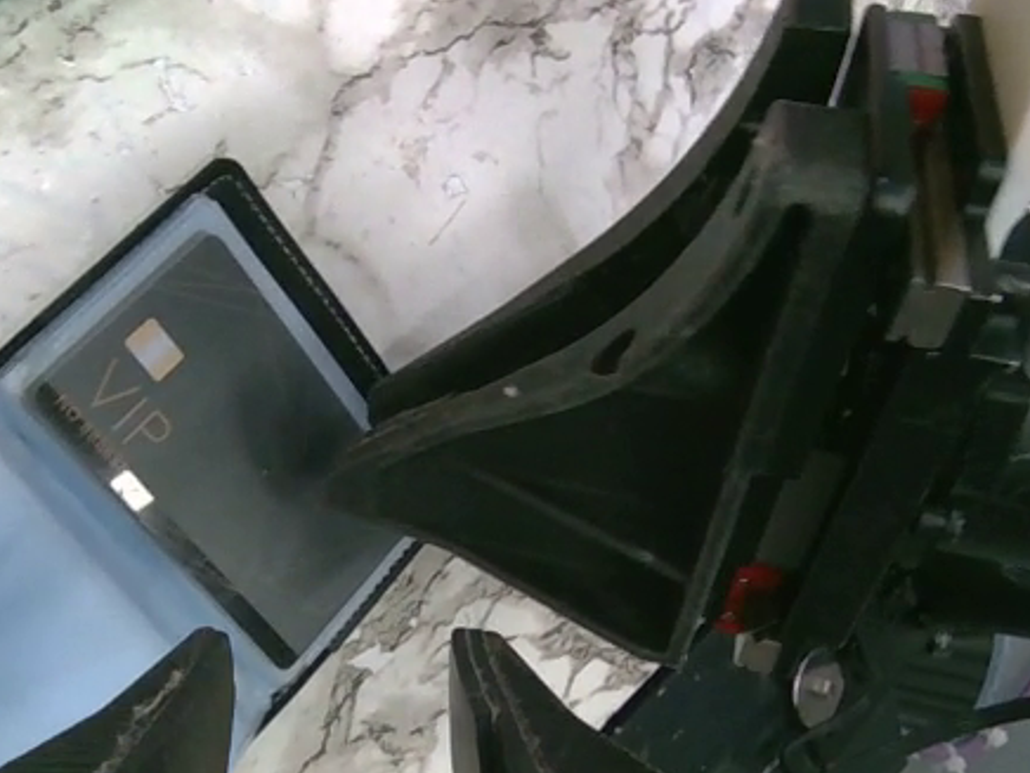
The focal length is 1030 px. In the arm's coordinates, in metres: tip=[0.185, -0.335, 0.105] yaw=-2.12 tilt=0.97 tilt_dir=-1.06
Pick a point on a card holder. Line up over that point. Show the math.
Card holder: pixel (88, 516)
Spot straight below the gripper: (132, 590)
Offset right in the picture ≈ -0.009 m
Offset up in the picture ≈ 0.017 m
Picture right, in the arm's axes = (cos(yaw), sin(yaw)) = (cos(-2.12), sin(-2.12)) = (-0.522, -0.853)
Picture up, in the arm's axes = (-sin(yaw), cos(yaw)) = (0.853, -0.522)
Move = offset right × picture right + offset up × picture up = -0.009 × (-0.522, -0.853) + 0.017 × (0.853, -0.522) = (0.019, -0.001) m
New position = tip + move = (0.185, -0.335) + (0.019, -0.001) = (0.204, -0.336) m
Distance to move = √(0.019² + (-0.001)²) = 0.019 m
Lined up before moving (within 0.02 m)? 0.019 < 0.02, so yes
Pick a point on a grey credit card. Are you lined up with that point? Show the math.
Grey credit card: pixel (206, 421)
Spot straight below the gripper: (132, 590)
Offset right in the picture ≈ 0.017 m
Offset up in the picture ≈ 0.036 m
Picture right, in the arm's axes = (cos(yaw), sin(yaw)) = (cos(-2.12), sin(-2.12)) = (-0.522, -0.853)
Picture up, in the arm's axes = (-sin(yaw), cos(yaw)) = (0.853, -0.522)
Move = offset right × picture right + offset up × picture up = 0.017 × (-0.522, -0.853) + 0.036 × (0.853, -0.522) = (0.022, -0.033) m
New position = tip + move = (0.185, -0.335) + (0.022, -0.033) = (0.207, -0.368) m
Distance to move = √(0.022² + (-0.033)²) = 0.040 m
Lined up (within 0.02 m)? 0.040 ≥ 0.02, so no
